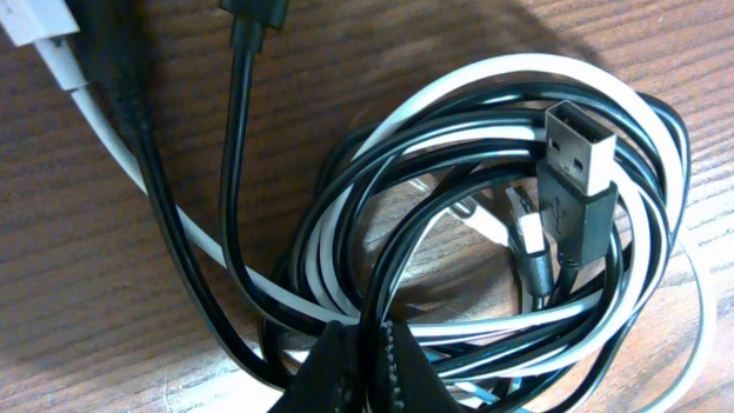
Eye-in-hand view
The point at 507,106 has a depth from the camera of 9.5 cm.
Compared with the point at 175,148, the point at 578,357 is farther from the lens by 2.5 cm.
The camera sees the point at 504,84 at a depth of 8.9 cm.
